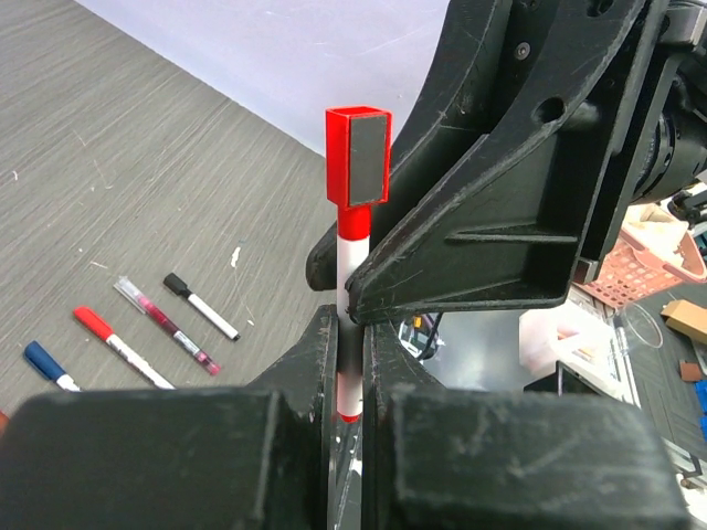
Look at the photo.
<question>Is it the case that the spot at column 603, row 209 is closer to the camera than the spot at column 394, row 382? Format: JSON</question>
<answer>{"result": false}</answer>
<question>Checking: how far is the spot at column 362, row 207 from my camera right now in m? Format: JSON</question>
<answer>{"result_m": 0.112}</answer>
<question>how far away is the spot at column 288, row 156 from the camera in this shot
I need it in m. Format: JSON</question>
<answer>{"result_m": 0.701}</answer>
